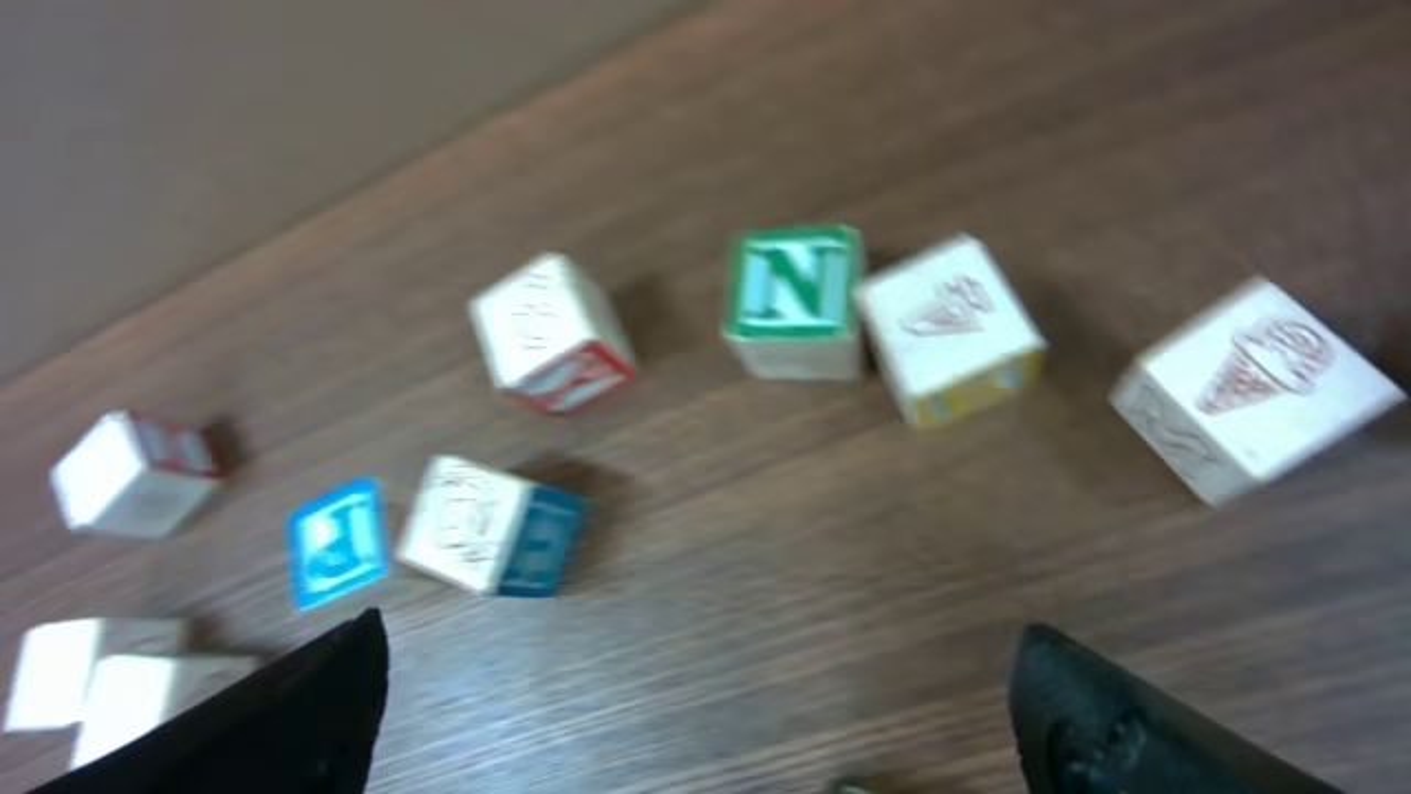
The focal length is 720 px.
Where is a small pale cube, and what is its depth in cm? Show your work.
Location: (545, 323)
Opposite edges: (512, 274), (587, 404)
Apparent size = √((587 − 512)² + (404 − 274)²) = 150 px
Real size ≈ 4.3 cm
Distance from the camera = focal length × real size ÷ apparent size = 720 × 4.3 ÷ 150 = 20.6 cm
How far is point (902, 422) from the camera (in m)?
0.184
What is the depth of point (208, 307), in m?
0.290
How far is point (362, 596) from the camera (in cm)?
19.8
